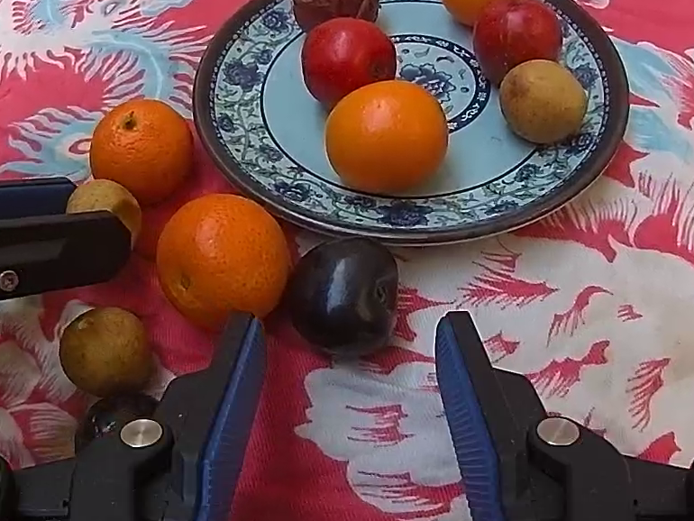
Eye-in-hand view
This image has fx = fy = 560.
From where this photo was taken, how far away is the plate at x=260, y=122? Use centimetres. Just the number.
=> 18.6
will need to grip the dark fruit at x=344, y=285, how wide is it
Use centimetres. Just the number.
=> 2.6
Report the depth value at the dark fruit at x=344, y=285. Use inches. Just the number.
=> 5.0
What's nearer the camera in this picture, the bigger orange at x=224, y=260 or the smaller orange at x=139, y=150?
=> bigger orange
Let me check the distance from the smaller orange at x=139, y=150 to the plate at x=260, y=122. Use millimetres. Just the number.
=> 45
